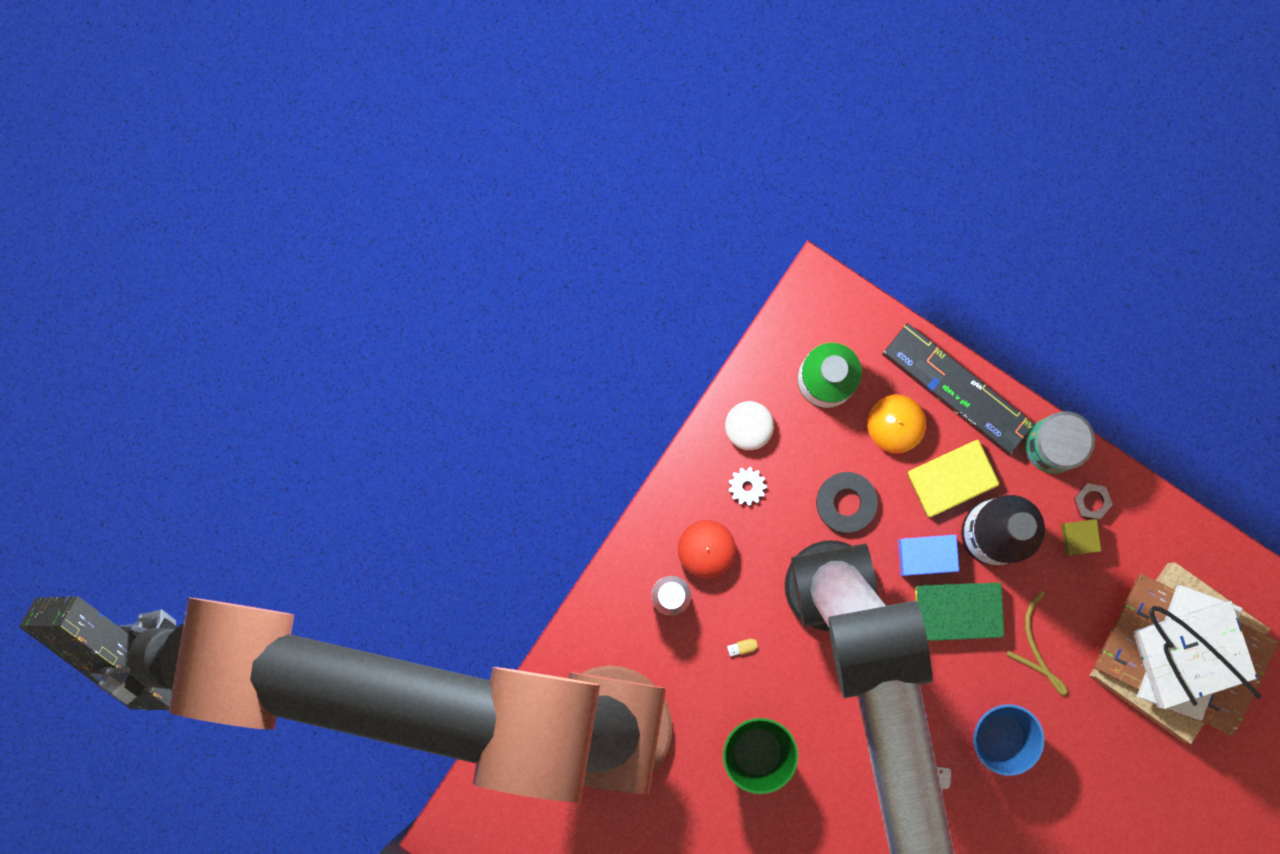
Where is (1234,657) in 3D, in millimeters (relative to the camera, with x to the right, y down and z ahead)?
(665, 258, 3697)

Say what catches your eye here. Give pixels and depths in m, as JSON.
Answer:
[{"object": "sponge", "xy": [953, 478], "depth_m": 3.851}]

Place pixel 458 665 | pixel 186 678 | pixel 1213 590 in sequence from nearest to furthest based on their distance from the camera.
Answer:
pixel 186 678 < pixel 1213 590 < pixel 458 665

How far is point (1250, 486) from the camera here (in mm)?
4537

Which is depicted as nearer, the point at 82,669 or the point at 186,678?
the point at 186,678

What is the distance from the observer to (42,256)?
4.56m

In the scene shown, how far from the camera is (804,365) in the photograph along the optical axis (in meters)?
3.77

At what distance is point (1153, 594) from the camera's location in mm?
3789

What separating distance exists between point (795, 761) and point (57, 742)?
124.2 centimetres

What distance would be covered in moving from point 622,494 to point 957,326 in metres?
0.52

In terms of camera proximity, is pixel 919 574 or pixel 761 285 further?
pixel 761 285

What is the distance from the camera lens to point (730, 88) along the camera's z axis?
14.988 feet

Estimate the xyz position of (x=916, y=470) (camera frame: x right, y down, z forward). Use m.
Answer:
(0.322, 0.051, 3.852)

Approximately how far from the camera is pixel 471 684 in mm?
3301

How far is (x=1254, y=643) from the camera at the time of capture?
3786 mm

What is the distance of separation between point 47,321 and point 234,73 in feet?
1.41

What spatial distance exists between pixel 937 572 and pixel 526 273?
37.91 inches

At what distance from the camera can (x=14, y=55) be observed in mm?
4572
